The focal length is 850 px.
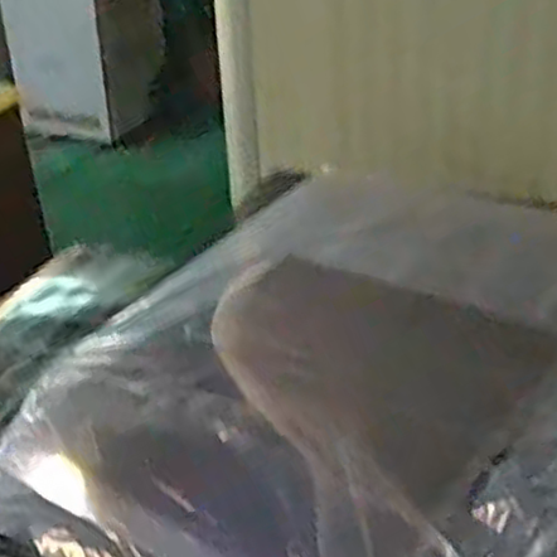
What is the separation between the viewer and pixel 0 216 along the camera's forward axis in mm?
2151

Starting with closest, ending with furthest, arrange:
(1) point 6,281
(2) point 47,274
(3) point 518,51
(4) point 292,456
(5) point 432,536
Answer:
(5) point 432,536 → (4) point 292,456 → (3) point 518,51 → (2) point 47,274 → (1) point 6,281

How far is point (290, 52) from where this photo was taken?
4.339 ft

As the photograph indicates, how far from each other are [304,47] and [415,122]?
20.4 centimetres

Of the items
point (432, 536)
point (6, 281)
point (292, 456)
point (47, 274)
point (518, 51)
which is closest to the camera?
point (432, 536)

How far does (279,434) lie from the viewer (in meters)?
0.691

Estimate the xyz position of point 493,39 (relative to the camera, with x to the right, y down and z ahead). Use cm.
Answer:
(30.6, -33.4, 126.9)

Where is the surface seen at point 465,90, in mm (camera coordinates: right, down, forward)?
(279, -275, 1316)

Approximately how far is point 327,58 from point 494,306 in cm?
58.3

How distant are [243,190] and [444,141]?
33.3 centimetres

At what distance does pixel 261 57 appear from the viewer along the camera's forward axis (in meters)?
1.334

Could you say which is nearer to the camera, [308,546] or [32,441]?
[308,546]

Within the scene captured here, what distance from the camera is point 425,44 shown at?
1.296m

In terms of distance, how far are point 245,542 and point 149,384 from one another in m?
0.217

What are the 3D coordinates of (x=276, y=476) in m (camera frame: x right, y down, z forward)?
(-0.001, 0.157, 0.654)

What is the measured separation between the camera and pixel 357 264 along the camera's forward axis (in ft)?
3.119

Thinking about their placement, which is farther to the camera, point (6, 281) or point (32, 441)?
point (6, 281)

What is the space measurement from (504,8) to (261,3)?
343 mm

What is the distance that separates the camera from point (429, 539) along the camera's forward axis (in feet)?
1.909

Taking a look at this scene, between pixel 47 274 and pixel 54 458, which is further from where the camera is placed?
pixel 47 274

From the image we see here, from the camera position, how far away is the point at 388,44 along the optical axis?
4.260 feet

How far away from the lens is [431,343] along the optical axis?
0.855 meters

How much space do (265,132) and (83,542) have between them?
0.886 metres
